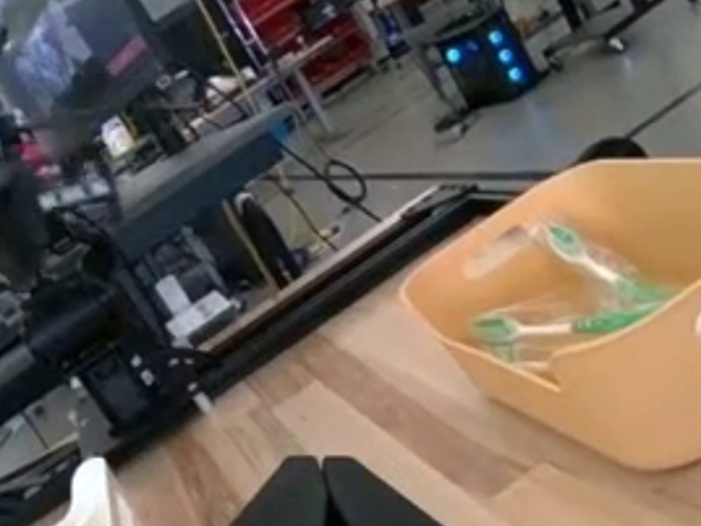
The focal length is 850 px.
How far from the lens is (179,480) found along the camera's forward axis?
618mm

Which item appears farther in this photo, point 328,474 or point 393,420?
point 393,420

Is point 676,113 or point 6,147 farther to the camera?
point 676,113

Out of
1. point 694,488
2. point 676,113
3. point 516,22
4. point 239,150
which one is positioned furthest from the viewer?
point 516,22

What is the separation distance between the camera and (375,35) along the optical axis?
453.9 centimetres

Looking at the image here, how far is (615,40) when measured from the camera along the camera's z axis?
4259 mm

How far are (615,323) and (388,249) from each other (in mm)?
382

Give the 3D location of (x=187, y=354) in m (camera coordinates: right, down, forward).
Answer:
(-0.153, 0.085, 0.770)

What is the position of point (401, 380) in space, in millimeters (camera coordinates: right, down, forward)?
(33, 81, 582)

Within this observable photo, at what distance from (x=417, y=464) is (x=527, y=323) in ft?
0.34

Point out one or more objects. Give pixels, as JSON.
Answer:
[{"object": "orange tray", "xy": [647, 302]}]

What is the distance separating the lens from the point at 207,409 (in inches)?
28.23

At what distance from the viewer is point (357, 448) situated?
1.716 ft

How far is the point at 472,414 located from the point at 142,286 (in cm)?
36.5

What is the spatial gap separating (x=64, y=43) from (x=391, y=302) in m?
0.67

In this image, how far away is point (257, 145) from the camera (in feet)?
4.24

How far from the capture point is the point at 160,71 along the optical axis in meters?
0.99

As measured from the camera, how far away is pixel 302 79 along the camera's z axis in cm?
459.0
